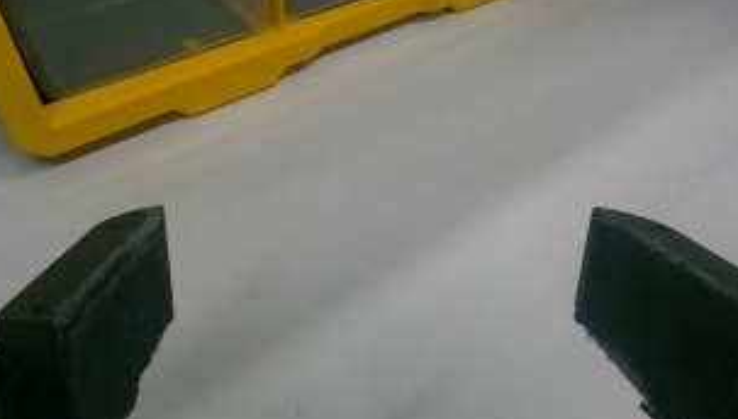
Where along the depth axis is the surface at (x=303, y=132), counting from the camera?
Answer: It's about 0.262 meters away.
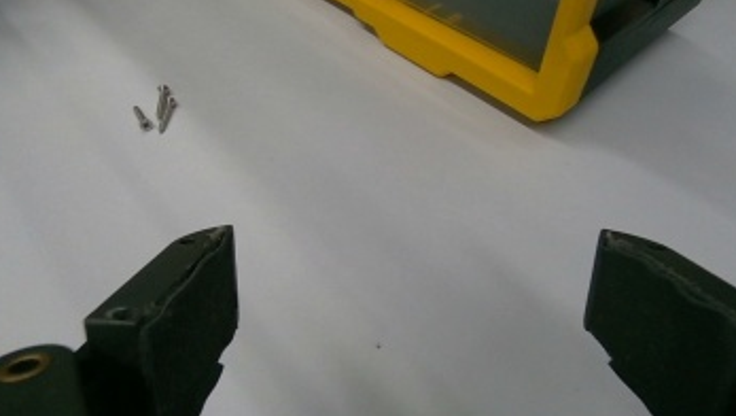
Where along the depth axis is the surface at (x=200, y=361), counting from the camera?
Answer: It's about 0.080 meters away.
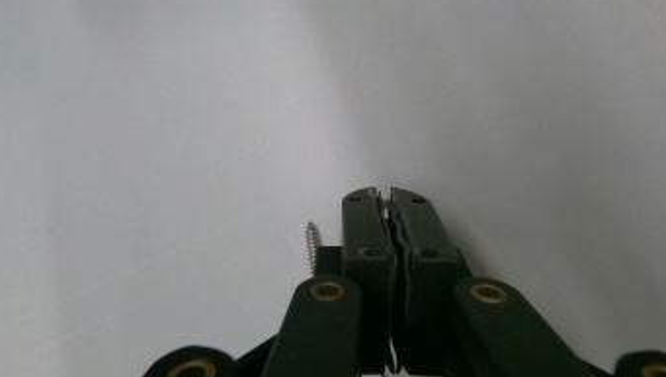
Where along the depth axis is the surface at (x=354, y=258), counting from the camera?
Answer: It's about 0.074 meters away.
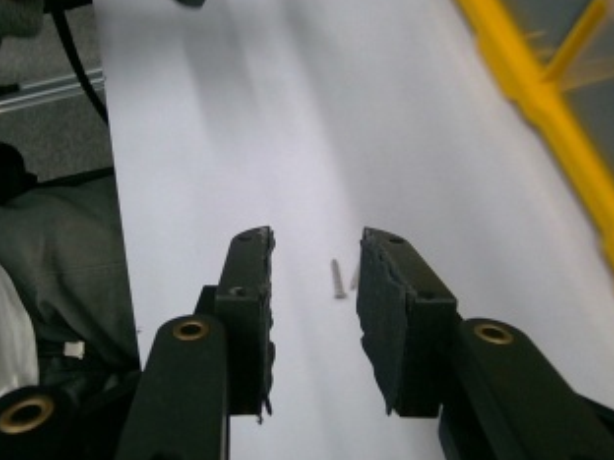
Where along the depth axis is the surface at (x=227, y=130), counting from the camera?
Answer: It's about 0.301 meters away.
